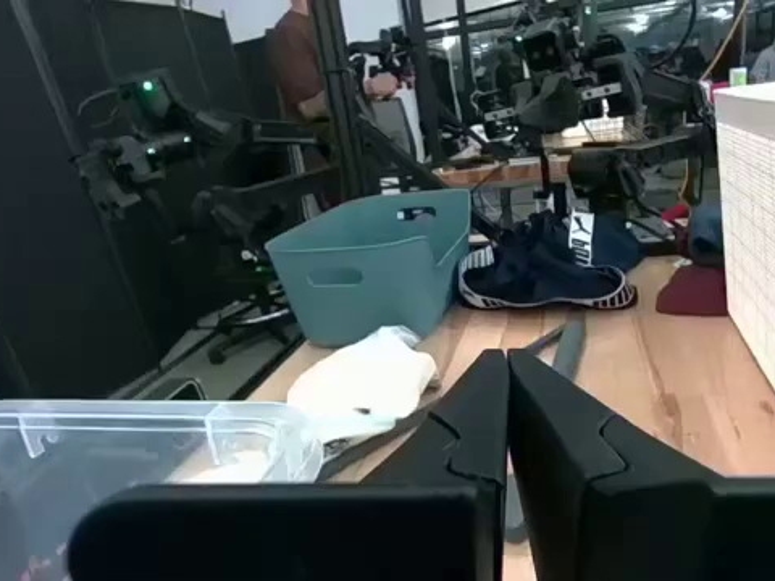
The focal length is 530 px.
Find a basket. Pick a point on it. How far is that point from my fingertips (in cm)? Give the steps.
Where the fingertips would meet: pixel (518, 381), depth: about 10.9 cm
Basket: pixel (365, 260), depth: about 50.7 cm
Forward = object depth - fingertip depth = 50.7 - 10.9 = 39.8 cm
Right of the fingertips: about -10.9 cm
Down from the fingertips: about -4.9 cm
Distance = sqrt(forward^2 + right^2 + down^2) = sqrt(39.8^2 + (-10.9)^2 + (-4.9)^2) = 41.6 cm
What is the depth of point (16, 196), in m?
1.93
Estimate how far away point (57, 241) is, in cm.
206.4
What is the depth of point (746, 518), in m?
0.04
